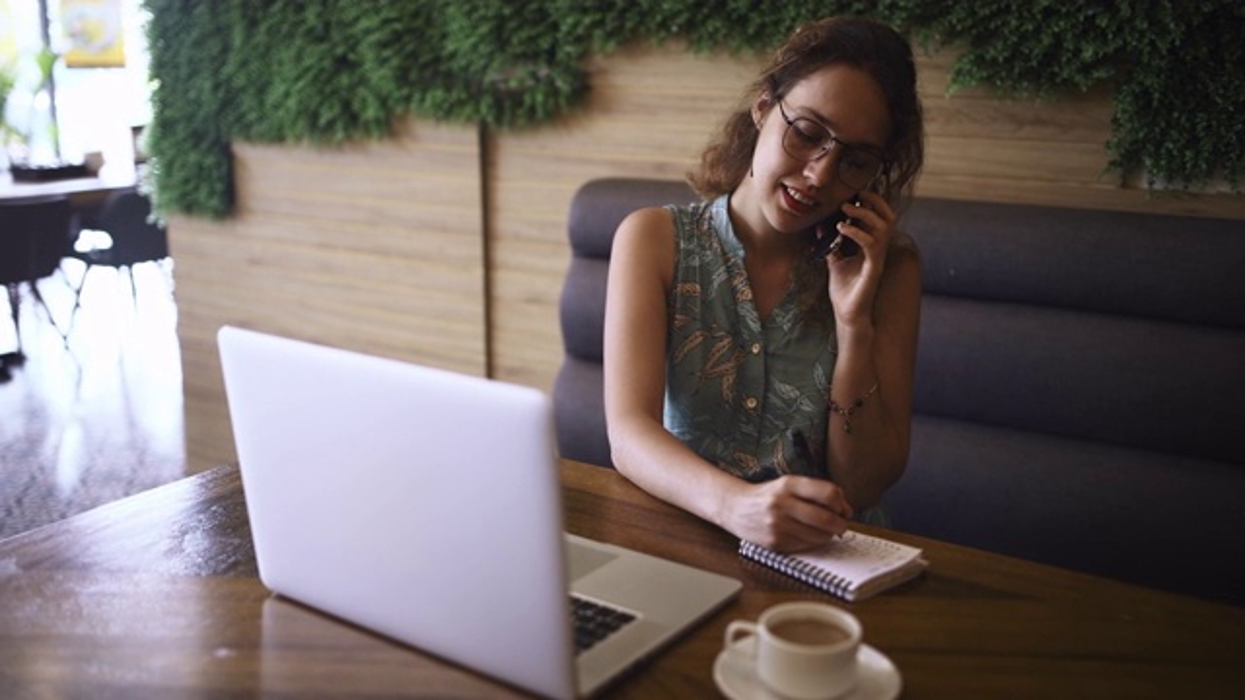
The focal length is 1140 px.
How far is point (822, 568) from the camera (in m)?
1.260
